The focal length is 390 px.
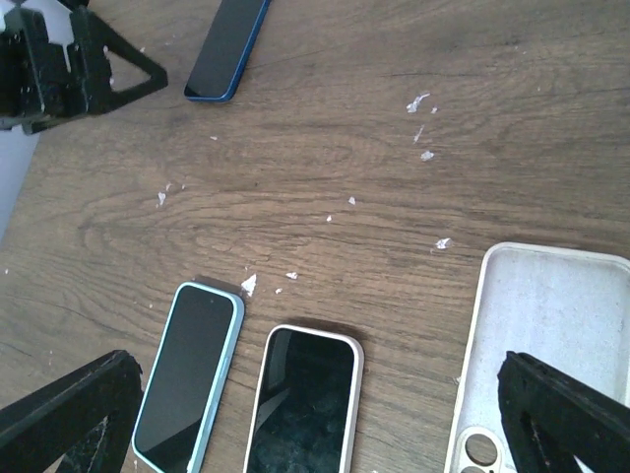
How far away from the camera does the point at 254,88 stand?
1.270ft

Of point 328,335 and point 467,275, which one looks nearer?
point 467,275

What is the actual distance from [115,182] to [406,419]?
1.369 ft

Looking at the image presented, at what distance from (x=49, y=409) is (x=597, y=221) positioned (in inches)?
10.13

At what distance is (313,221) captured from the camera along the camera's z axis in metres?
0.31

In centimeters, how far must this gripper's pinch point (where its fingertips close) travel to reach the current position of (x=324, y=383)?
17.5

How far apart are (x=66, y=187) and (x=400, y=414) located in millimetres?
518

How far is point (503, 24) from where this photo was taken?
0.27 m

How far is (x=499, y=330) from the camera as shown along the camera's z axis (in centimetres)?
22.4

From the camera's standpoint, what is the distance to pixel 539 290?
0.22 m

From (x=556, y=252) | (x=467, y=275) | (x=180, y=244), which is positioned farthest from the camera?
(x=180, y=244)

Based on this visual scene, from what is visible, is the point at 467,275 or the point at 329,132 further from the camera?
the point at 329,132

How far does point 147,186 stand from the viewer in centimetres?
43.2

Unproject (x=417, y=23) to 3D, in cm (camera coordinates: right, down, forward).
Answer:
(8.5, -17.4, 31.0)

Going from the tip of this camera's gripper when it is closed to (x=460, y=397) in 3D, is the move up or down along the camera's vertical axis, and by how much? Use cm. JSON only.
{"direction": "down", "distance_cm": 5.9}

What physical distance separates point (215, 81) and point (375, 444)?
1.212 ft

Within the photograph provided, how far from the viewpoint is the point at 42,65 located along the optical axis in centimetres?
24.3

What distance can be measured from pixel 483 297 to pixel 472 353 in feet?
0.11

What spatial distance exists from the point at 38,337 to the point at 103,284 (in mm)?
127

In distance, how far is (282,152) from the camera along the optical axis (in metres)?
0.35

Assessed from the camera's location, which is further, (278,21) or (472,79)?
(278,21)

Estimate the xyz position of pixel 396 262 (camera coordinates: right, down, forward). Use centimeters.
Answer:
(5.8, 1.8, 26.7)

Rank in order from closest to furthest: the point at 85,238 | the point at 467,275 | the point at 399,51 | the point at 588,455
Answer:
1. the point at 588,455
2. the point at 467,275
3. the point at 399,51
4. the point at 85,238

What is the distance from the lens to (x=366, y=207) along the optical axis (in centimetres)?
29.0

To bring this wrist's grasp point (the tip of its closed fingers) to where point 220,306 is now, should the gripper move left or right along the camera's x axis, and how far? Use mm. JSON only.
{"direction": "left", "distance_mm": 78}

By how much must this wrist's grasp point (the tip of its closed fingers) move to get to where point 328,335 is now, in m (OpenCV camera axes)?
(0.009, 0.033, 0.168)

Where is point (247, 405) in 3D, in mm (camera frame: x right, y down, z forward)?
(-51, 130, 295)
